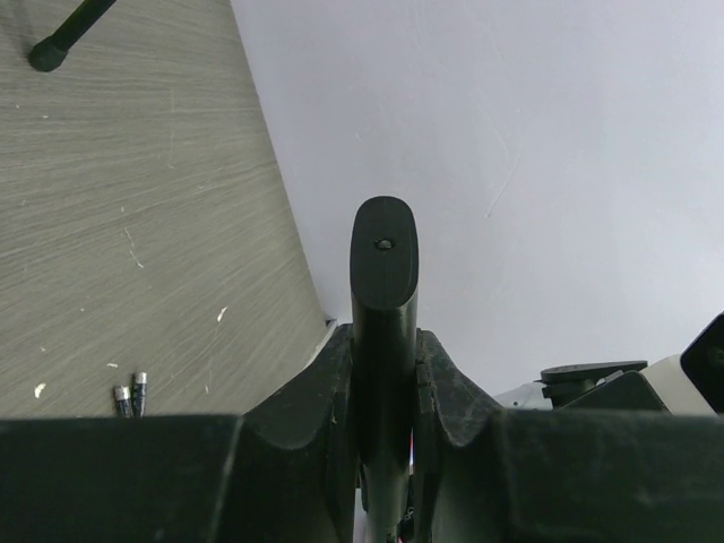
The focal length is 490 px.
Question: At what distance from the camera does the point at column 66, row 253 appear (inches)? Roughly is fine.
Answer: 15 in.

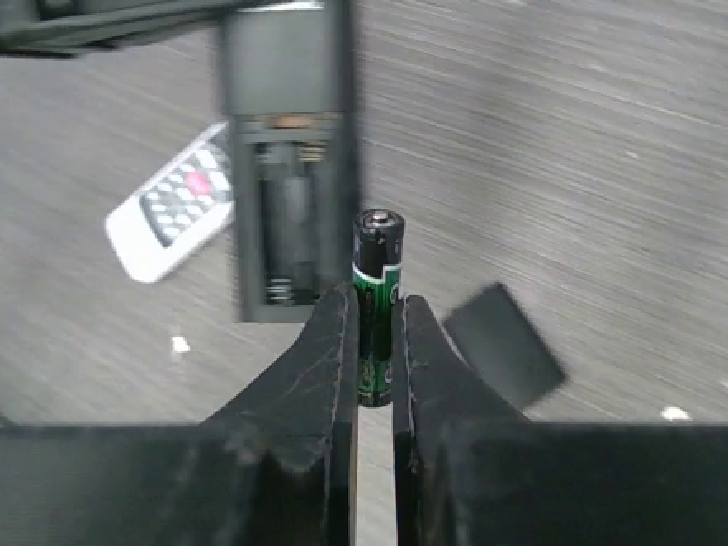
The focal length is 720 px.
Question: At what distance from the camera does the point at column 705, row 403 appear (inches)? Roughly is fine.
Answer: 13 in.

